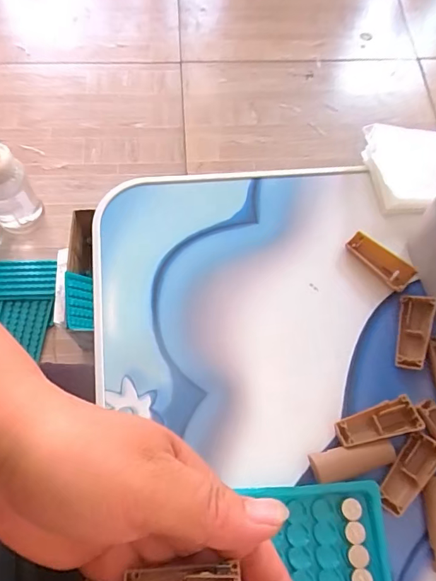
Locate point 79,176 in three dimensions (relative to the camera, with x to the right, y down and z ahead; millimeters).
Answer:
(-298, -245, 938)

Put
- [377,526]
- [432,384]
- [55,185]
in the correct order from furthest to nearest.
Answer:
[55,185]
[432,384]
[377,526]

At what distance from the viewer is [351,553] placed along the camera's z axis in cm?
24.1

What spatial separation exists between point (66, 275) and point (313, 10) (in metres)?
0.940

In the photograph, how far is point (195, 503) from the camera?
0.515 ft

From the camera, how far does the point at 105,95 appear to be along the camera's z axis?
3.382ft

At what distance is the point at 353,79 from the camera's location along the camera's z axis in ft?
3.639

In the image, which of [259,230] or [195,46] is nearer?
[259,230]

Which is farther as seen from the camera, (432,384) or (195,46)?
(195,46)

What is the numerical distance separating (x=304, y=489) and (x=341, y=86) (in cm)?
108.1

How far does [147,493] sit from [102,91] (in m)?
1.066

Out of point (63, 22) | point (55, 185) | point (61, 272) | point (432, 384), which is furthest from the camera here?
point (63, 22)

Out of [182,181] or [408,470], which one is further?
[182,181]

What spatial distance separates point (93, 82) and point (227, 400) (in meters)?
1.011

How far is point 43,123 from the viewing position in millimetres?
968

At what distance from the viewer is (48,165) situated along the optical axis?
3.099ft

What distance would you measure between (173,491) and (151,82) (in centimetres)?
106.8

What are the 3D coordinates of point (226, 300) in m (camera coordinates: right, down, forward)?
(0.005, 0.007, 0.298)

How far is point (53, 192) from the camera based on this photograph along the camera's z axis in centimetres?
92.2

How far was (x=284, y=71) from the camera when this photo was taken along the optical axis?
1.095 metres

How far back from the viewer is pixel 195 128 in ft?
3.421

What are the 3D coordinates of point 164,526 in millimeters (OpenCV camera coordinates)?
(-19, 83, 152)

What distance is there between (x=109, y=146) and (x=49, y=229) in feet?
0.824
